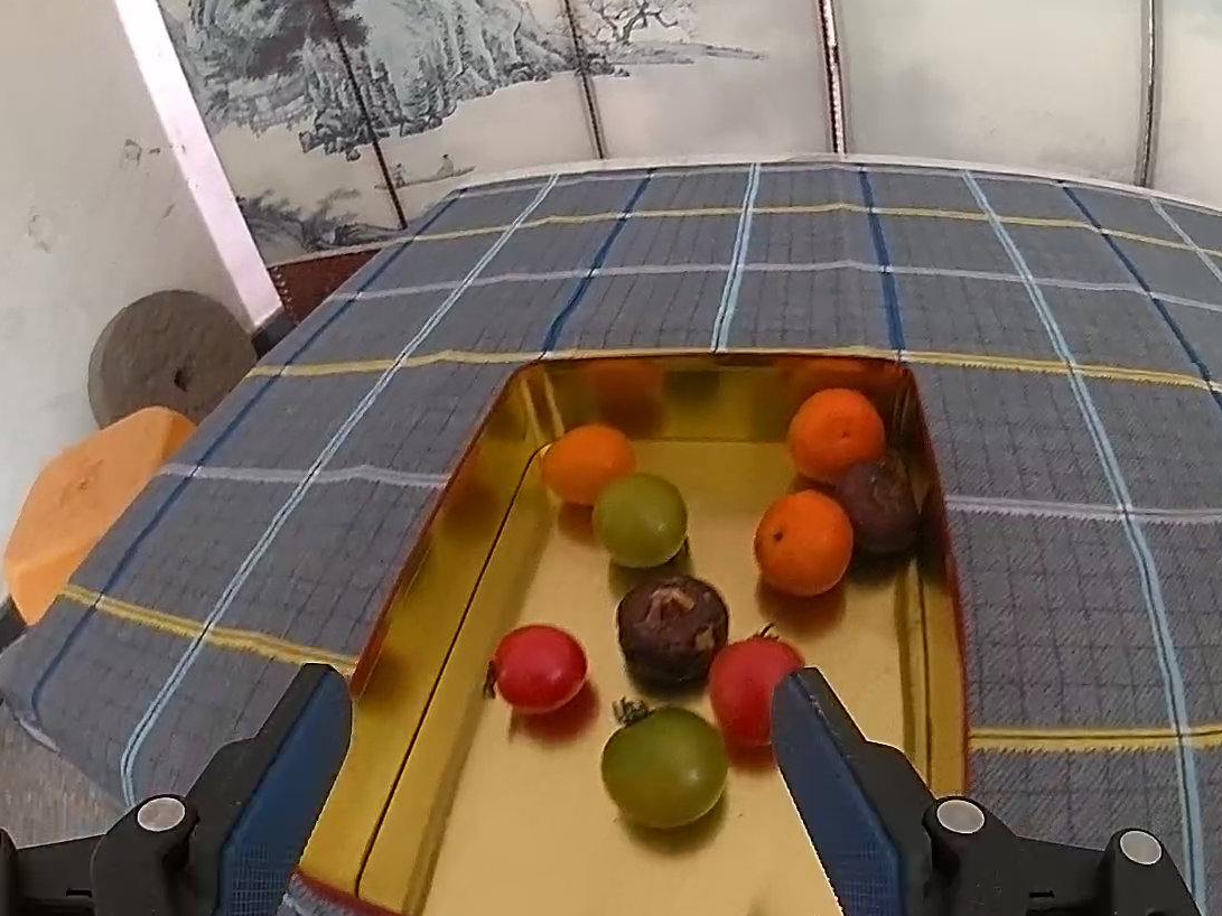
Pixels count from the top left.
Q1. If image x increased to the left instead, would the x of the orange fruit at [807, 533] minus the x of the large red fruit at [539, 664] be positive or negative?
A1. negative

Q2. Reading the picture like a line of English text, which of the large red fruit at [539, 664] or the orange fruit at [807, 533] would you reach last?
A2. the orange fruit

